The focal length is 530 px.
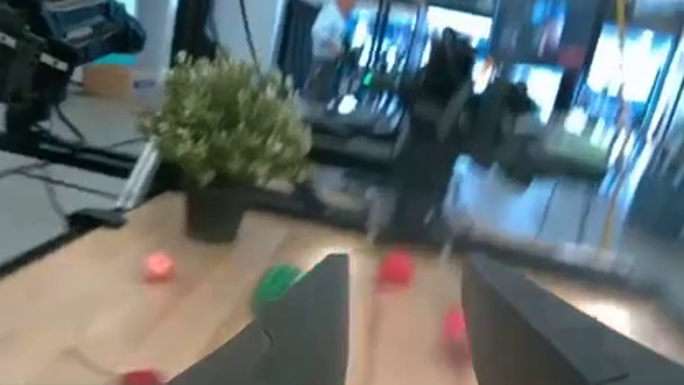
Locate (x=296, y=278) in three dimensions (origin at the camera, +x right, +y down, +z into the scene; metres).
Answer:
(-0.043, 0.083, 0.518)

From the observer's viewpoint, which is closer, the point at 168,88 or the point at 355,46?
the point at 168,88

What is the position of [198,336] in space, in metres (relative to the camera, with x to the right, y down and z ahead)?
(-0.119, 0.120, 0.452)

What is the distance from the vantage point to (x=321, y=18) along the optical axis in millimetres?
4247

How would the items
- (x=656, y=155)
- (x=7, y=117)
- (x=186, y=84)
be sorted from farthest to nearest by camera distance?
(x=656, y=155)
(x=7, y=117)
(x=186, y=84)

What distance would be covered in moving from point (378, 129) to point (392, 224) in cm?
47.2

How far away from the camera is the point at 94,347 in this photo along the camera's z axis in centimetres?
41.1

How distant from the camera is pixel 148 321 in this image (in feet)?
1.507

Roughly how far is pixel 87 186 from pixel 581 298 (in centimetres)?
69.0

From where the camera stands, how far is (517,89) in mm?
613

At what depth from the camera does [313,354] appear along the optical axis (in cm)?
6.6

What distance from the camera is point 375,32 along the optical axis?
13.558 feet

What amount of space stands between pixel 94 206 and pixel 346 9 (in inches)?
155.35

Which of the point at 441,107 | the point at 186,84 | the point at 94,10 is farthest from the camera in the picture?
the point at 94,10

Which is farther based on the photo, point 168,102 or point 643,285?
point 643,285

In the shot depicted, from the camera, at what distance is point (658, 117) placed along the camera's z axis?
12.808 ft

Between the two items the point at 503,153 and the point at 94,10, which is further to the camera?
the point at 94,10

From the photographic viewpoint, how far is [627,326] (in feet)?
2.113

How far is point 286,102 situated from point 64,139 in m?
0.439

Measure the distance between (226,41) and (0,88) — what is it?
0.937ft

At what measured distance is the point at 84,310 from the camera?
45.7cm

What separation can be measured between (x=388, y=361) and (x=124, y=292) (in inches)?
9.83

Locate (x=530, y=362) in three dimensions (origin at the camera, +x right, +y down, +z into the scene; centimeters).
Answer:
(2.6, 2.4, 7.4)
